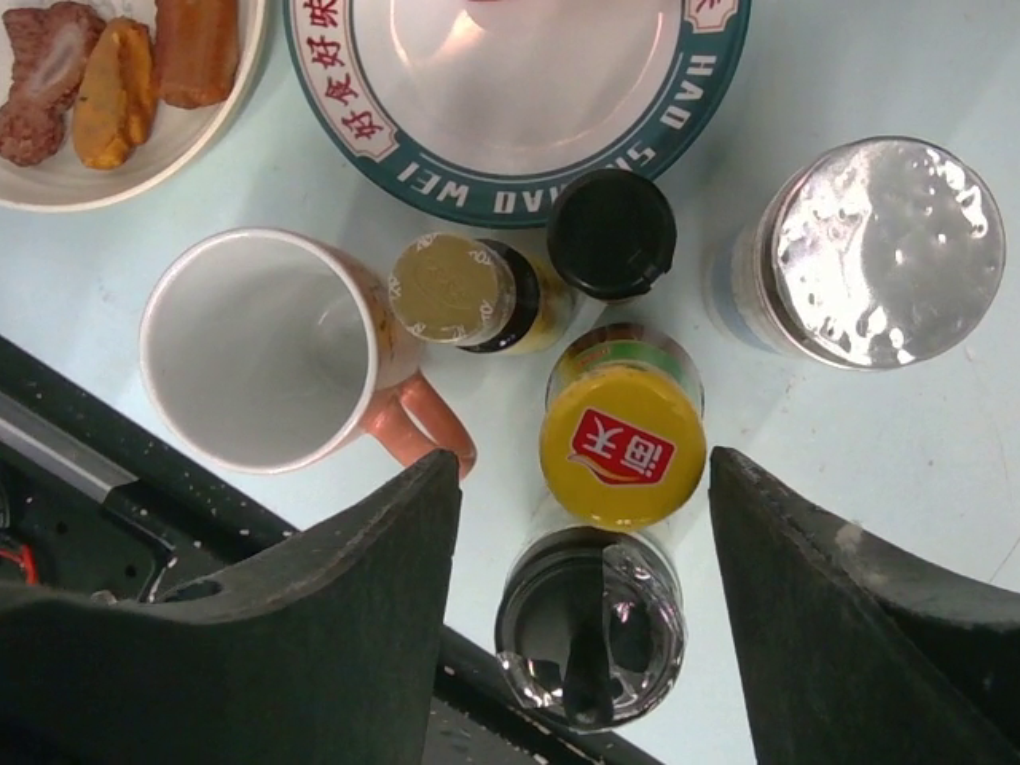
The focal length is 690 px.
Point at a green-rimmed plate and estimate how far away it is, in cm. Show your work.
Position in the image: (478, 99)
Edges: (316, 113), (713, 113)
Span in the image = 713 - 316 = 397 px
True span ≈ 17.0 cm
Distance from the camera = focal length · true span / span in the image = 690 · 17.0 / 397 = 29.5 cm
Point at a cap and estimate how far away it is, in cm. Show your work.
Position in the image: (611, 222)
Edges: (612, 169), (612, 300)
Span in the image = 300 - 169 = 131 px
True span ≈ 4.0 cm
Distance from the camera = focal length · true span / span in the image = 690 · 4.0 / 131 = 21.1 cm
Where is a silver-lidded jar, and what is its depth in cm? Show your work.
Position in the image: (855, 279)
Edges: (783, 187), (948, 348)
Span in the image = √((948 - 783)² + (348 - 187)²) = 231 px
True span ≈ 5.7 cm
Distance from the camera = focal length · true span / span in the image = 690 · 5.7 / 231 = 17.0 cm
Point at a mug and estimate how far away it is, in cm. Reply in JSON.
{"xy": [278, 349], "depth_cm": 29.3}
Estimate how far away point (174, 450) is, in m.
0.338
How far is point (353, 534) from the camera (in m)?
0.095
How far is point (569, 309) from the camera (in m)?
0.297
